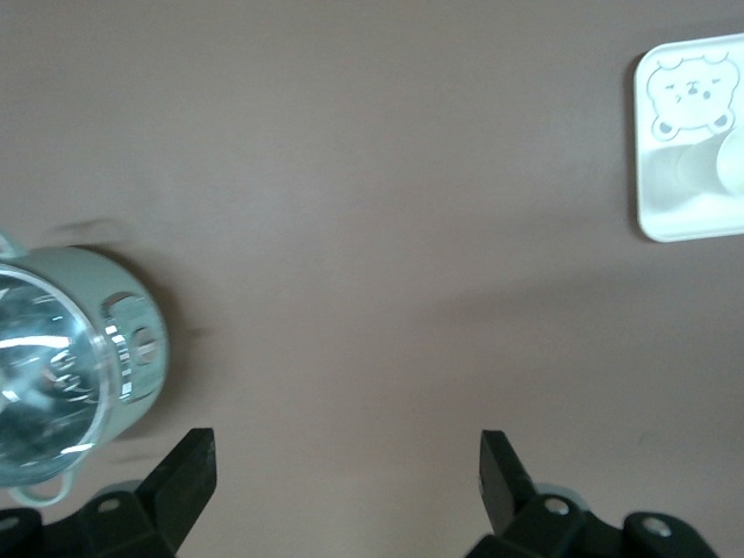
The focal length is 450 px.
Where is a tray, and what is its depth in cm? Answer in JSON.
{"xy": [686, 221], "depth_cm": 53.4}
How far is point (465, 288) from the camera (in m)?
0.559
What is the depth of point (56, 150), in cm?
55.3
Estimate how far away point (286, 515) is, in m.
0.615
